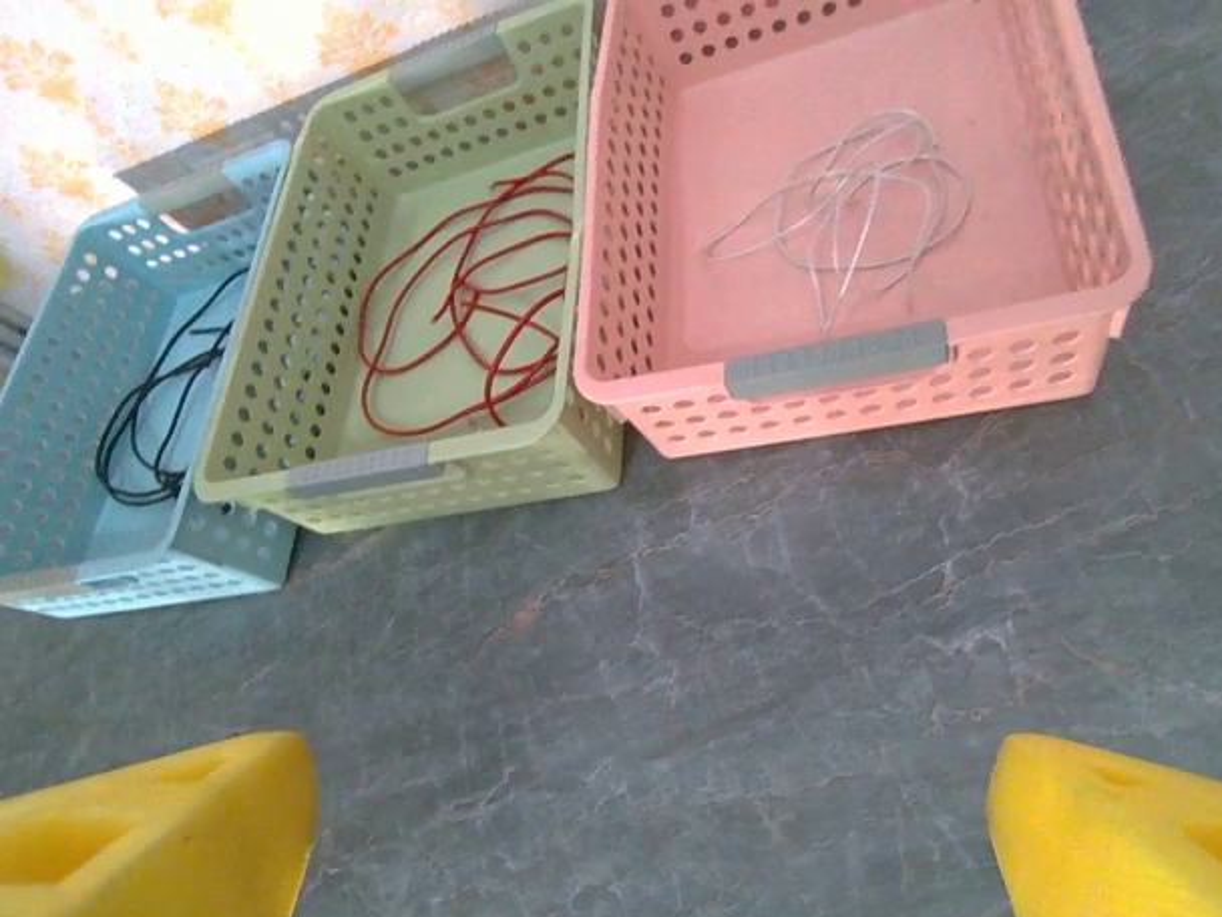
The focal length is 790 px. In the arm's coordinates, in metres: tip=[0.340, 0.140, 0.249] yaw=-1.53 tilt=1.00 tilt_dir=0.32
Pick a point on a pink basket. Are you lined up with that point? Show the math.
Pink basket: at (845, 362)
Where the gripper would land, going straight down: (910, 851)
Gap right in the picture: about 0.011 m (measured parallel to the ground, though from here the point appears left of the landing spot)
Gap up in the picture: about 0.155 m
Picture right, in the arm's axes = (cos(yaw), sin(yaw)) = (cos(-1.53), sin(-1.53)) = (0.041, -0.999)
Picture up, in the arm's axes = (-sin(yaw), cos(yaw)) = (0.999, 0.041)
Move = gap right * picture right + gap up * picture up = 0.011 * (0.041, -0.999) + 0.155 * (0.999, 0.041) = (0.155, -0.005) m
Goal = tip + move = (0.340, 0.140) + (0.155, -0.005) = (0.495, 0.135) m
Length of the move = sqrt(0.155^2 + (-0.005)^2) = 0.155 m
Lined up (within 0.02 m)? 0.155 >= 0.02, so no
